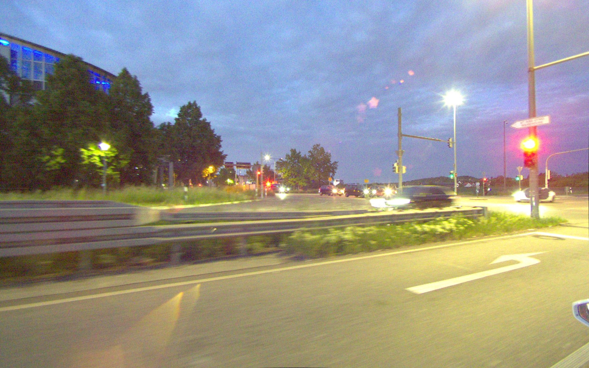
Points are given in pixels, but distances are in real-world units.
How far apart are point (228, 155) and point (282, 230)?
38.9 metres

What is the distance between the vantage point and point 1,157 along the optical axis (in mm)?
23870

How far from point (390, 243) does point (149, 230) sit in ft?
17.5

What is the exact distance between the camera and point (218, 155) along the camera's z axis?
146ft

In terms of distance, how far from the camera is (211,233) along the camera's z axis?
18.7 feet

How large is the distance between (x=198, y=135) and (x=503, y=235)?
40.6m

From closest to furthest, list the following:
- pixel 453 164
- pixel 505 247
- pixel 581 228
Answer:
pixel 505 247
pixel 581 228
pixel 453 164

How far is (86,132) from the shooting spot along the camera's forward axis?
75.8ft

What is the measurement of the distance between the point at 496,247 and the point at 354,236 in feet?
12.0

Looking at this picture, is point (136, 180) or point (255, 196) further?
point (136, 180)

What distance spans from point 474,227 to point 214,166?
119 feet

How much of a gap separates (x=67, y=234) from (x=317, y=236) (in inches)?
171

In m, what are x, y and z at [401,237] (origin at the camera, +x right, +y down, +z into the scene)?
(2.71, 1.27, 7.79)

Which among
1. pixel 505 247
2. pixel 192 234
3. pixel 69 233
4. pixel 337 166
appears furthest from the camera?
pixel 337 166

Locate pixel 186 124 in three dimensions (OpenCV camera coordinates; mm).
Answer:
(-15347, -8251, 42119)

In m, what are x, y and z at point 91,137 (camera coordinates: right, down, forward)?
(-15.90, -3.61, 23.42)

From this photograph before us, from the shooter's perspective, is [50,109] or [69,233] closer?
[69,233]

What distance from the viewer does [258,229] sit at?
20.8ft

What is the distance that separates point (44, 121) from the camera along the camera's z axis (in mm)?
22276

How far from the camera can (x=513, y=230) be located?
10377 mm

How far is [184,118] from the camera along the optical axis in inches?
1656

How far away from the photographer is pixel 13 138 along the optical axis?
76.4 feet
